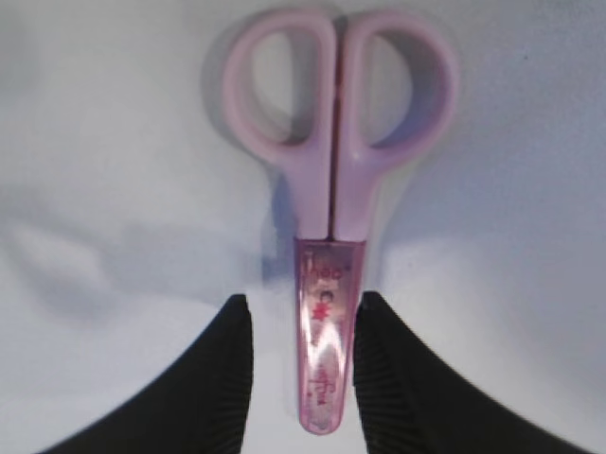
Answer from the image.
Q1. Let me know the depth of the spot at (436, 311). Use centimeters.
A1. 13.2 centimeters.

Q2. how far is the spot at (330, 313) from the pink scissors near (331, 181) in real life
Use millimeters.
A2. 37 millimeters.

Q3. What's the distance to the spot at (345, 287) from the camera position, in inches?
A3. 4.8 inches.

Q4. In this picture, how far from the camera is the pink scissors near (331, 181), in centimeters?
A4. 11.5 centimeters.

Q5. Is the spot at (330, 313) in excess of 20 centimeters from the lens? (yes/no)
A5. No.

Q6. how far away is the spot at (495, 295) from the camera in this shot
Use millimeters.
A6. 129 millimeters.

